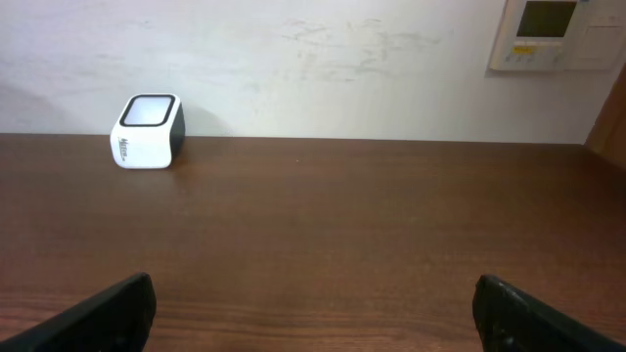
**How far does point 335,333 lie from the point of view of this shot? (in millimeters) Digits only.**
269

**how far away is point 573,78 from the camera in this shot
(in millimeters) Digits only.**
586

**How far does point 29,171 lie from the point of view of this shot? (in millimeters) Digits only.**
494

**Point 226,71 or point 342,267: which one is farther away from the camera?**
point 226,71

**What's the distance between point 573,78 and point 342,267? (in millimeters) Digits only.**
590

